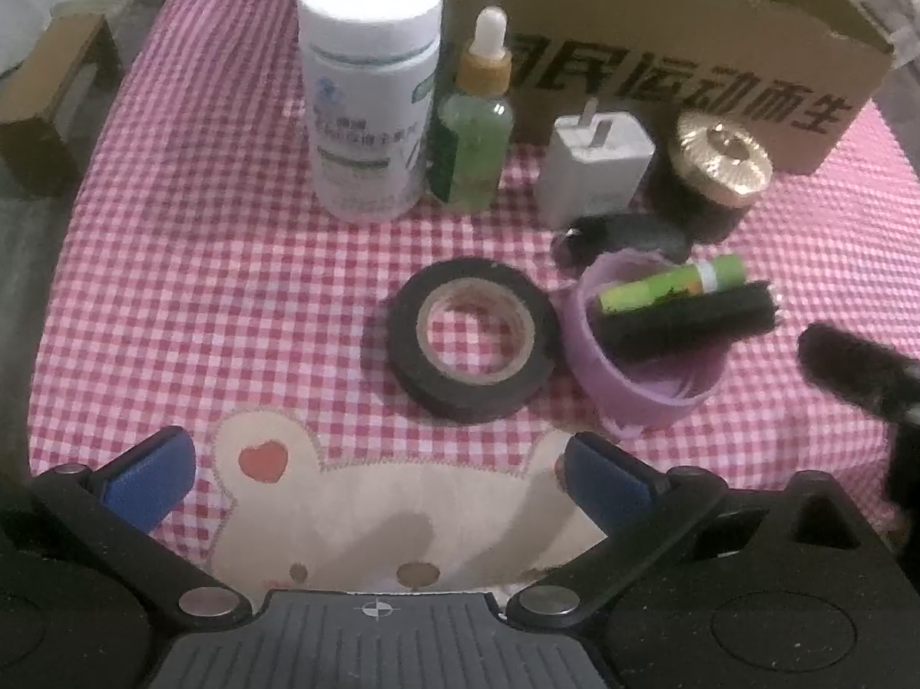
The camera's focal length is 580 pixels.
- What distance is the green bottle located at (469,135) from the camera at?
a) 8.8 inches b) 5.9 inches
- a) 8.8 inches
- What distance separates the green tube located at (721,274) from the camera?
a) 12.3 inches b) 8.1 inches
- b) 8.1 inches
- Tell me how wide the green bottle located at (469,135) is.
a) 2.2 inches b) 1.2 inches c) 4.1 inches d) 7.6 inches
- b) 1.2 inches
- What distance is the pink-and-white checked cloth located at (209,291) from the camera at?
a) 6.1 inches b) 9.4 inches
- b) 9.4 inches
